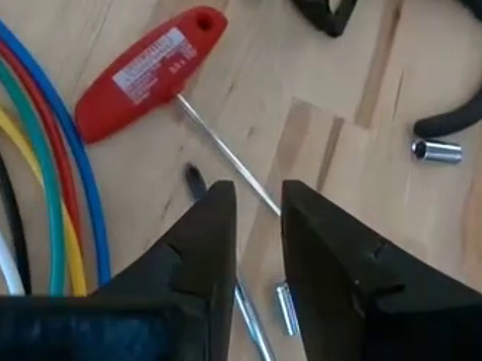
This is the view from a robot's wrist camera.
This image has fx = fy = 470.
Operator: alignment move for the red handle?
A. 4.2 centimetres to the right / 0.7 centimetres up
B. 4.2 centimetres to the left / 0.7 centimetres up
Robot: B.
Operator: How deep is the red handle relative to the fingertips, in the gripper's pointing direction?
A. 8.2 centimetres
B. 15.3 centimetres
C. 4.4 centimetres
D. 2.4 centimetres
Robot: A.
